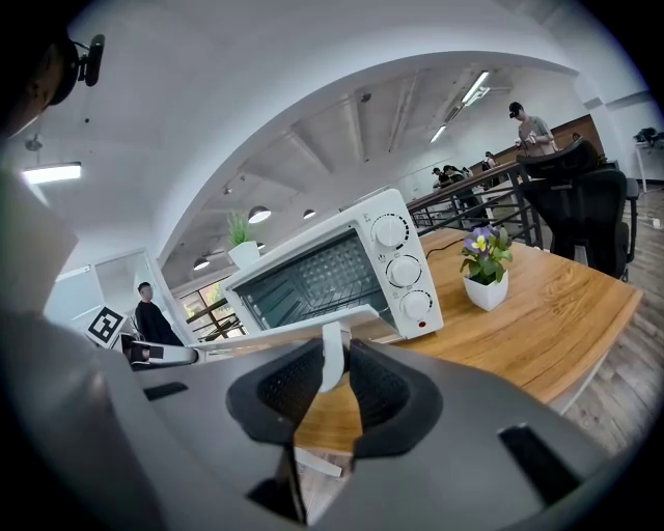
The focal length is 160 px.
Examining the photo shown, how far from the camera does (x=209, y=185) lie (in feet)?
4.245

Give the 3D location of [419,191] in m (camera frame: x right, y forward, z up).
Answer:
(3.011, 4.962, 2.600)

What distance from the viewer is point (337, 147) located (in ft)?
13.043

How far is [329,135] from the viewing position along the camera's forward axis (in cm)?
333.5

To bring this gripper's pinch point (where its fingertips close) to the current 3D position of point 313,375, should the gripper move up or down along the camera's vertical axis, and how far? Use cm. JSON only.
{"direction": "down", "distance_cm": 2.5}

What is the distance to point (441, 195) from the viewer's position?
3.060ft

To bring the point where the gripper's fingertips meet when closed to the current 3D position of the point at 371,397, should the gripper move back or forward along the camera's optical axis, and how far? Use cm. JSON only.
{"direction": "back", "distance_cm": 3.0}

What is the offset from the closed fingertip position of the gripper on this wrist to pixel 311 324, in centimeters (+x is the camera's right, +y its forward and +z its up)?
(-1.2, 1.4, 0.4)

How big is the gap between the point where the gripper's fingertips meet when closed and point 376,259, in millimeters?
151

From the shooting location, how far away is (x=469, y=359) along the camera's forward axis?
0.173m

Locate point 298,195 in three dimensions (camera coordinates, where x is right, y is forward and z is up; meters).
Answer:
(-1.411, 5.549, 2.567)

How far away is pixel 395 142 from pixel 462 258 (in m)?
5.903

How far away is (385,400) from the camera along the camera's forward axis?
65mm

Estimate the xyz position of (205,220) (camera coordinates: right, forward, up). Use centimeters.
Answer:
(-378.4, 372.7, 126.2)

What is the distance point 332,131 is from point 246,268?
4400mm

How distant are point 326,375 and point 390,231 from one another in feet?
0.587

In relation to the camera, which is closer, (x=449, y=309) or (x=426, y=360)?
(x=426, y=360)

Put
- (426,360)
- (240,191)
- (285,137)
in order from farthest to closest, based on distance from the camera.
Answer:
(240,191), (285,137), (426,360)

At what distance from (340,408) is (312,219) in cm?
601.8

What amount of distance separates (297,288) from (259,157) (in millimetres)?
3770

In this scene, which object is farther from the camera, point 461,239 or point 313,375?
point 461,239

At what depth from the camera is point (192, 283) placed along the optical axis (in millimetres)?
4716

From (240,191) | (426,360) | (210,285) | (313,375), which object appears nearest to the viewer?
(426,360)

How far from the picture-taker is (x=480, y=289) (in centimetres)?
22.1

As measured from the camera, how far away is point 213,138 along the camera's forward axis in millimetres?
1078

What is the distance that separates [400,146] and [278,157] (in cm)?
416.8

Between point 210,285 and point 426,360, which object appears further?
point 210,285
